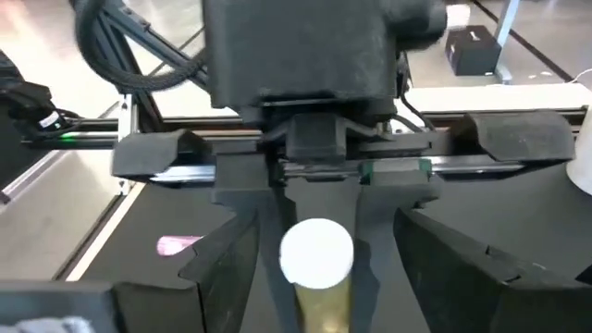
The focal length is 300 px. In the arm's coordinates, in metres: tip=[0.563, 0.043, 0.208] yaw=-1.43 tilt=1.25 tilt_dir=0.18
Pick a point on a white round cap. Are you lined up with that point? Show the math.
White round cap: pixel (317, 243)
Where the gripper would land if it went straight down: (326, 219)
Error right in the image ≈ -0.005 m
Error up in the image ≈ -0.003 m
Image right, in the arm's axes = (cos(yaw), sin(yaw)) = (cos(-1.43), sin(-1.43)) = (0.140, -0.990)
Image up, in the arm's axes = (-sin(yaw), cos(yaw)) = (0.990, 0.140)
Move = error right × image right + error up × image up = -0.005 × (0.140, -0.990) + (-0.003) × (0.990, 0.140) = (-0.004, 0.005) m
Target = tip + move = (0.563, 0.043) + (-0.004, 0.005) = (0.559, 0.048) m
Length of the move = √((-0.004)² + 0.005²) = 0.006 m
Lined up (within 0.02 m)? 0.006 < 0.02, so yes
